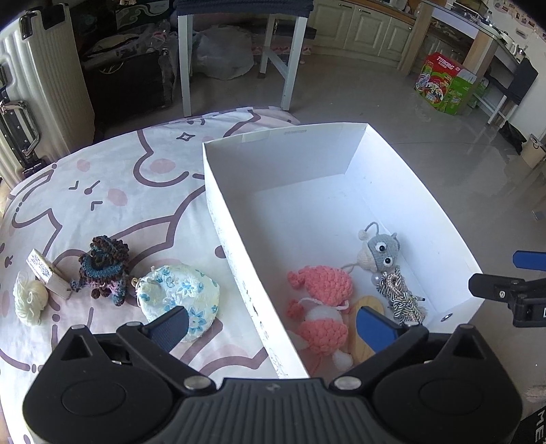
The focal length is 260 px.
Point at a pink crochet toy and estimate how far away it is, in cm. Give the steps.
Position in the image: (324, 283)
Edge pixels: (319, 265), (319, 357)
Apparent span = 357 - 265 = 92 px
Real span ~ 10.5 cm
Distance from the camera = focal length * real span / apparent span = 260 * 10.5 / 92 = 29.7 cm
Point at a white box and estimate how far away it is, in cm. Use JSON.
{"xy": [273, 164], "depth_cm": 35.2}
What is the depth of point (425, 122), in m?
1.034
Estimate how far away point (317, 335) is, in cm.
25.3
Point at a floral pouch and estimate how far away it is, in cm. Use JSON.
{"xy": [181, 293], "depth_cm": 27.4}
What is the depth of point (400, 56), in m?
1.416
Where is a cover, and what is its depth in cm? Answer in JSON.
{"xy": [119, 191], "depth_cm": 36.6}
